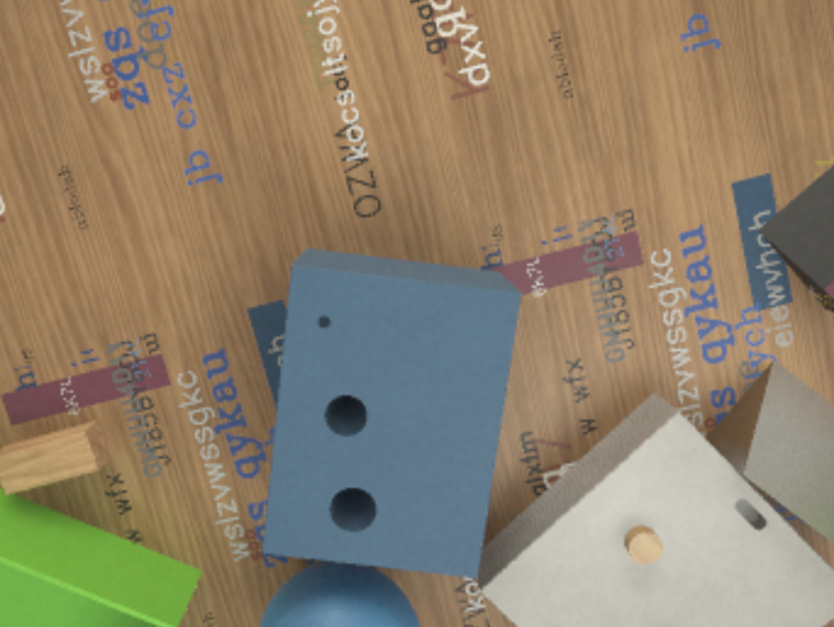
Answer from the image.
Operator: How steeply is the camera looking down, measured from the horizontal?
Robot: 80°
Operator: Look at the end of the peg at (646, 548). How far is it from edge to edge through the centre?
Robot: 0.015 meters
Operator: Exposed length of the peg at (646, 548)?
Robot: 0.007 meters
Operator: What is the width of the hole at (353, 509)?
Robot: 0.018 meters
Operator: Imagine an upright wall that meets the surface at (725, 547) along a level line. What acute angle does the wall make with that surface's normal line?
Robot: 0°
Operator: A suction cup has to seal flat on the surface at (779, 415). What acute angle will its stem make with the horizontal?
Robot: 48°
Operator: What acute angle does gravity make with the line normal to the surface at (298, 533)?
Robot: 0°
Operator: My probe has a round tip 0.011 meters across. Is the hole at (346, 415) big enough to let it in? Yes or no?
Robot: yes
